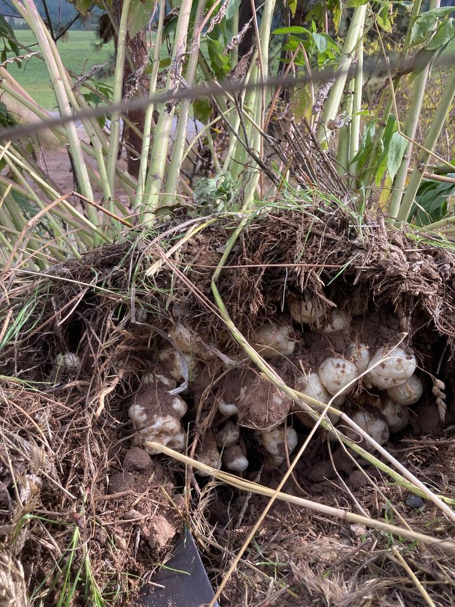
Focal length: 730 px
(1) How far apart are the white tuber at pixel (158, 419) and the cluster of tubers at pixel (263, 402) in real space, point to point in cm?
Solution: 12
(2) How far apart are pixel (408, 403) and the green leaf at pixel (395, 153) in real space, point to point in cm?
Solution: 30
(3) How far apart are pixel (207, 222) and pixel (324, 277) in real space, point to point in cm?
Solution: 16
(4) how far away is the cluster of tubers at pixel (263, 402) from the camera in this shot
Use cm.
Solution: 83
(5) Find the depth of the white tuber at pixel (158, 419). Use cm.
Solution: 83
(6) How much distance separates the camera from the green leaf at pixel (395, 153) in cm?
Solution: 88
